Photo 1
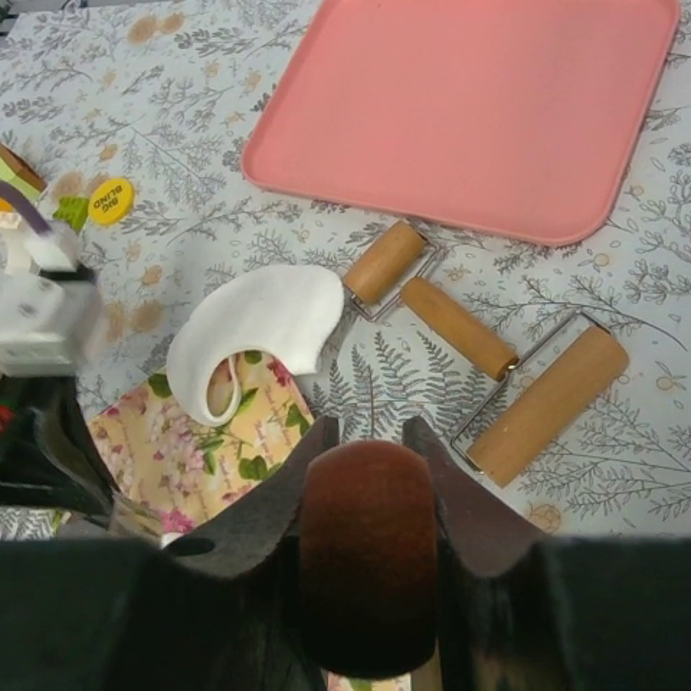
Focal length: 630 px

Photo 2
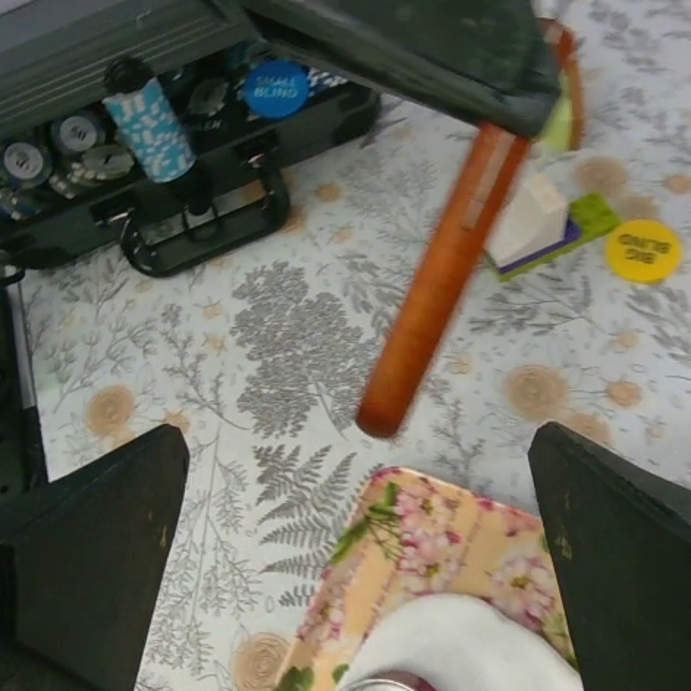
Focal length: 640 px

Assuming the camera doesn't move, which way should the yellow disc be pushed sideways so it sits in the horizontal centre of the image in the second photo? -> Left.
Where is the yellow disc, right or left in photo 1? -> Left.
